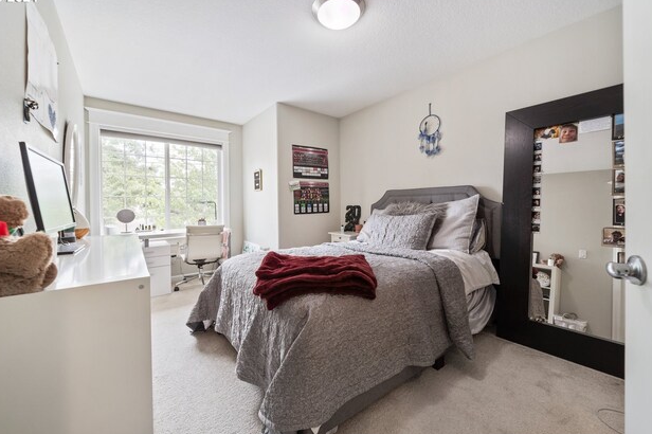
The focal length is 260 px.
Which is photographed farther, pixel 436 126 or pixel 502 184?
pixel 436 126

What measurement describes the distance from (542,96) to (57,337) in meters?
3.24

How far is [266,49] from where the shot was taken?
2339 mm

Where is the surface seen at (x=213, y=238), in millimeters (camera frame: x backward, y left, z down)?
(-3696, 1562, 298)

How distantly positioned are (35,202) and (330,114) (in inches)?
142

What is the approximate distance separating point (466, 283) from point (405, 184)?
154cm

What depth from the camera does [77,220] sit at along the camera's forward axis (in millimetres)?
2041

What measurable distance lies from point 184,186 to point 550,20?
4.71 meters

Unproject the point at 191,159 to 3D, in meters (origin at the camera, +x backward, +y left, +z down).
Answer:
(-4.31, 2.19, -0.94)

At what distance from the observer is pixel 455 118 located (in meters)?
2.75

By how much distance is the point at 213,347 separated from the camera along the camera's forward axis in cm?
211

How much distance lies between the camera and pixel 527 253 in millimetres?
2117

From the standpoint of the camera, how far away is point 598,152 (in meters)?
1.83

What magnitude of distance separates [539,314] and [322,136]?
330 centimetres

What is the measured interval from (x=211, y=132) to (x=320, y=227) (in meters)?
2.35

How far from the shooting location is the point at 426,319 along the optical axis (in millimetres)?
1635

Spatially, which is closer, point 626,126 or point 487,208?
point 626,126

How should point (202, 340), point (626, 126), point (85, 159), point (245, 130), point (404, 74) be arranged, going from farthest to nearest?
point (245, 130) > point (85, 159) > point (404, 74) > point (202, 340) > point (626, 126)

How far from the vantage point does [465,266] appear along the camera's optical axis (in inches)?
81.9

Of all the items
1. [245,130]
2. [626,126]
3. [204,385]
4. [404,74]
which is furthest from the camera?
[245,130]

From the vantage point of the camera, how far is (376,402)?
1507 millimetres

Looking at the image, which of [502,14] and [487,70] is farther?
[487,70]

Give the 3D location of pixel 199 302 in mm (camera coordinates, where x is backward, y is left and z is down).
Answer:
(-2235, 1057, 711)
